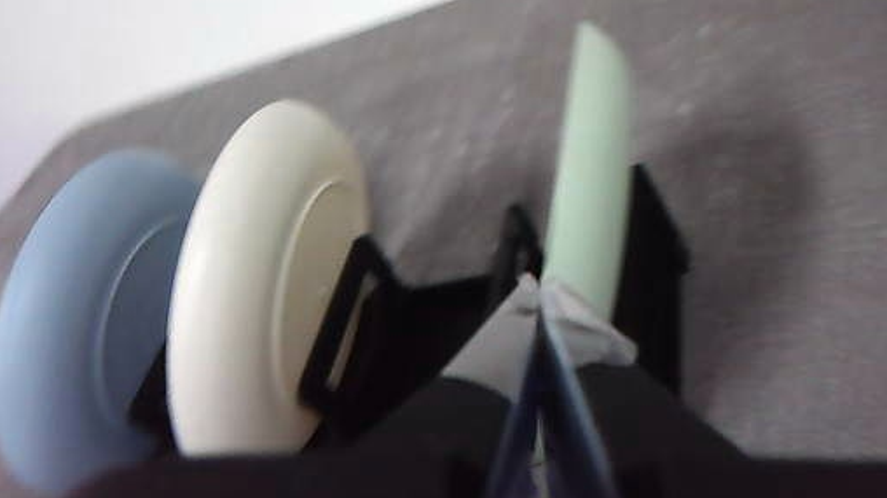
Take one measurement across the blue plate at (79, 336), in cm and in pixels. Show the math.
Real size: about 17.7 cm
Opposite edges: (56, 492), (114, 152)
Apparent size = sqrt((114 - 56)^2 + (492 - 152)^2) = 345 px
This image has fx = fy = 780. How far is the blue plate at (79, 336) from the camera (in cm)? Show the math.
Depth = focal length * real size / apparent size = 780 * 17.7 / 345 = 40.0 cm
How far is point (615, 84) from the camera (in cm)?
30.2
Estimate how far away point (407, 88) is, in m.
0.721
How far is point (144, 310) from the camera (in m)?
0.438
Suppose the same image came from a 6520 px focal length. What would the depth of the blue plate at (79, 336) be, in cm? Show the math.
Depth = focal length * real size / apparent size = 6520 * 17.7 / 345 = 334.5 cm
